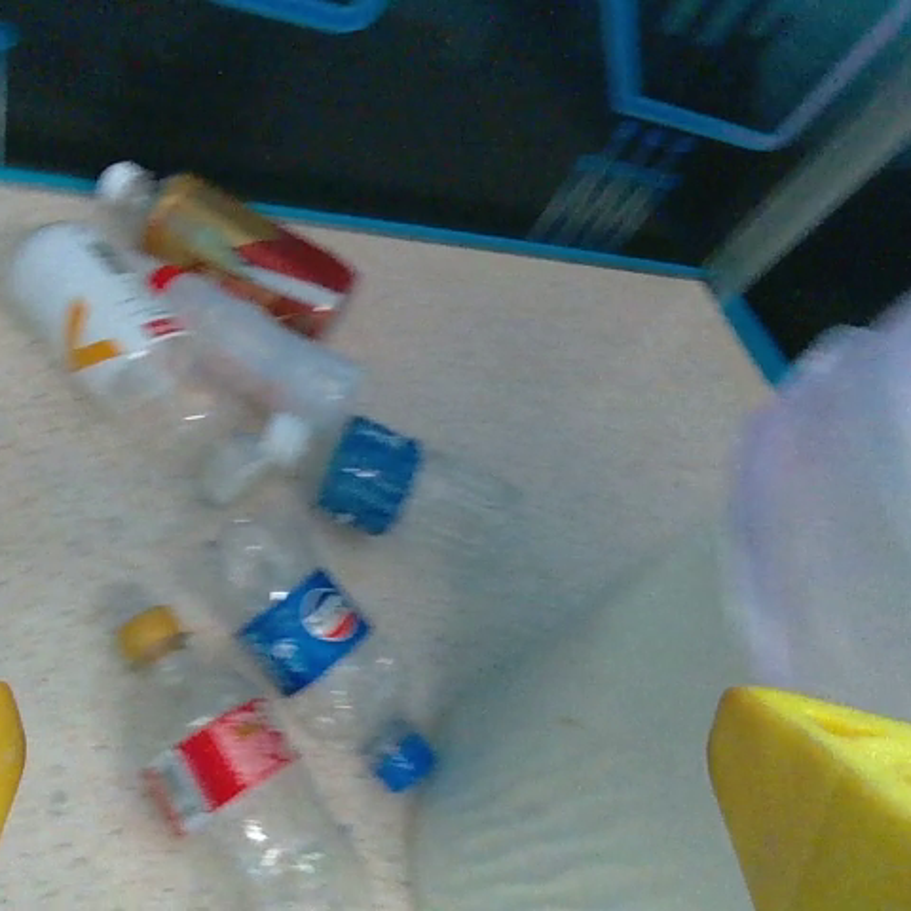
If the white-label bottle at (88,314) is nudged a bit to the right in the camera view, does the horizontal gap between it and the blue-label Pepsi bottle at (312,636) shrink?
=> yes
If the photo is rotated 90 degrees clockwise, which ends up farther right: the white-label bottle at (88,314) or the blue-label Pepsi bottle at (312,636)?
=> the white-label bottle
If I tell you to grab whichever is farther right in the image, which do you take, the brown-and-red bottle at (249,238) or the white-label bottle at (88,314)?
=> the brown-and-red bottle
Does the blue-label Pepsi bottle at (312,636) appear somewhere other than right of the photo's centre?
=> yes
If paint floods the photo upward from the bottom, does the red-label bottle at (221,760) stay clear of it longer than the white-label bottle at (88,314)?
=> no
